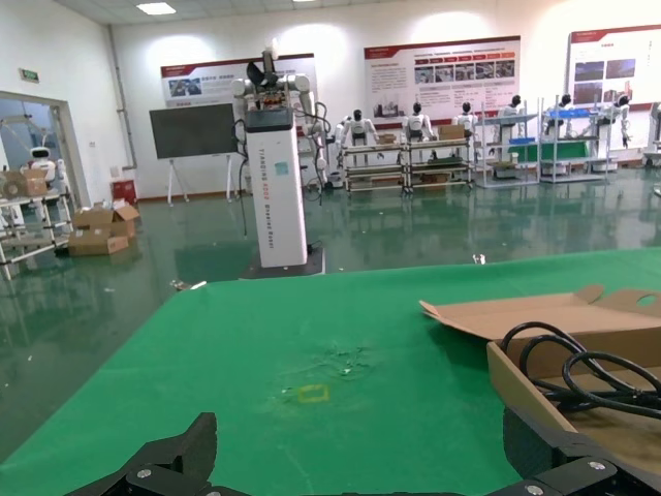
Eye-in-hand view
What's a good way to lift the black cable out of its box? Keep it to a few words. Grasp the loops and lift gently.
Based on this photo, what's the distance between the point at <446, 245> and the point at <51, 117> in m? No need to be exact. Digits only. 5.7
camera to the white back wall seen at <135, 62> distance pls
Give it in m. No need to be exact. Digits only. 6.6
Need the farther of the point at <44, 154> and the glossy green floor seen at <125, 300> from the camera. point at <44, 154>
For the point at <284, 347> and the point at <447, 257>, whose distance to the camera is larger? point at <447, 257>
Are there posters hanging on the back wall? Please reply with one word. Yes
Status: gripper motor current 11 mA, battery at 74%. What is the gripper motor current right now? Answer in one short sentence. The gripper motor current is 11 mA.
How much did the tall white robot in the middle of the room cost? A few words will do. Can't tell from the photo.
